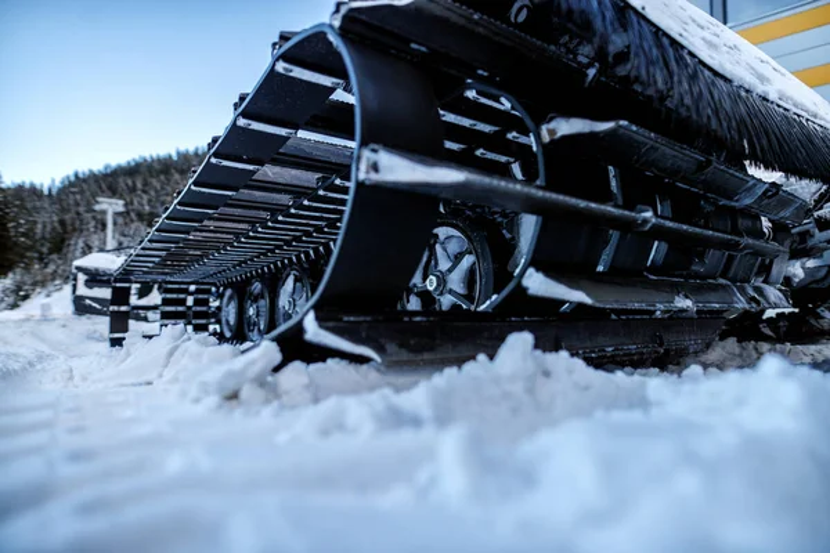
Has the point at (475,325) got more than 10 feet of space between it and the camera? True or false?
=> false
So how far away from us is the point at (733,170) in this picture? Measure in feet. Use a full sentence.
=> Along the camera's viewing axis, the point at (733,170) is 8.9 feet out.
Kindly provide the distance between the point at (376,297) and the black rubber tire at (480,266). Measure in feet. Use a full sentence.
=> The Euclidean distance from the point at (376,297) to the black rubber tire at (480,266) measures 4.0 feet.
